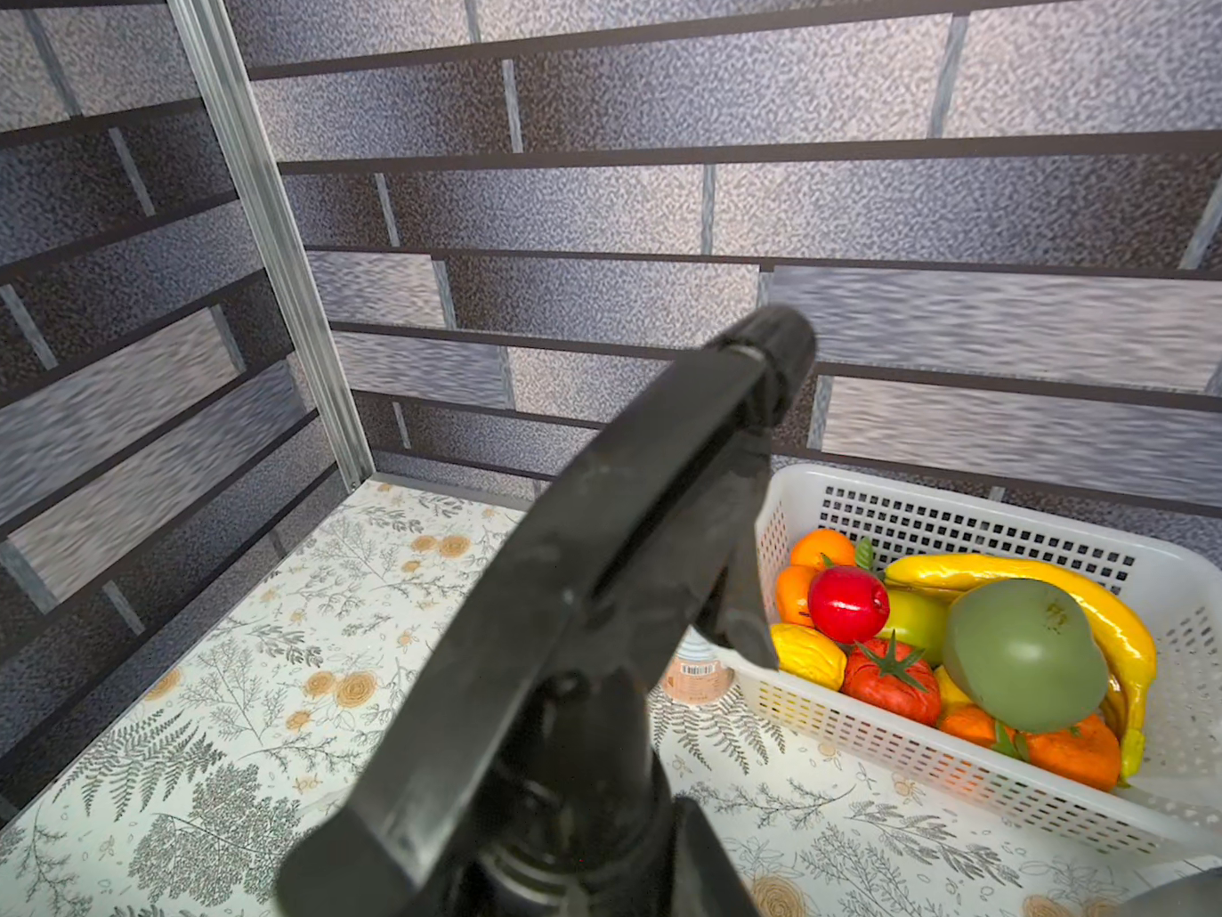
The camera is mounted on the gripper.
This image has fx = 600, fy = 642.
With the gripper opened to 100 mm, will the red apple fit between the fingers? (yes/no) yes
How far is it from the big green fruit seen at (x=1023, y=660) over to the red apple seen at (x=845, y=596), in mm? 121 mm
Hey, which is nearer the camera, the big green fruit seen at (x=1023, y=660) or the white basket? the white basket
